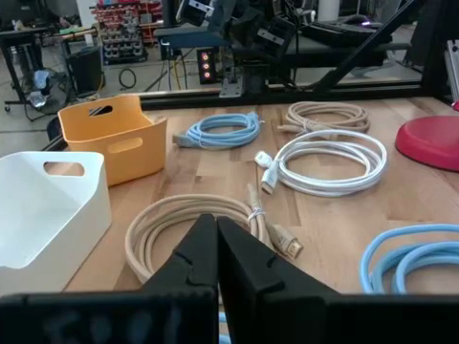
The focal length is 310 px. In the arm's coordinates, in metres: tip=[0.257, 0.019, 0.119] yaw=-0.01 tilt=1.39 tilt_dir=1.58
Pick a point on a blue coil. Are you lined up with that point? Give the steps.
Blue coil: at (427, 263)
Spot straight below the gripper: below the picture
Gap right in the picture ≈ 0.153 m
Gap up in the picture ≈ 0.080 m
Picture right, in the arm's axes = (cos(yaw), sin(yaw)) = (cos(-0.01), sin(-0.01)) = (1.000, -0.010)
Picture up, in the arm's axes = (-sin(yaw), cos(yaw)) = (0.010, 1.000)
Move = gap right × picture right + gap up × picture up = 0.153 × (1.000, -0.010) + 0.080 × (0.010, 1.000) = (0.154, 0.078) m
New position = tip + move = (0.257, 0.019) + (0.154, 0.078) = (0.411, 0.097) m
Distance to move = √(0.154² + 0.078²) = 0.173 m
Lined up (within 0.02 m)? 0.173 ≥ 0.02, so no
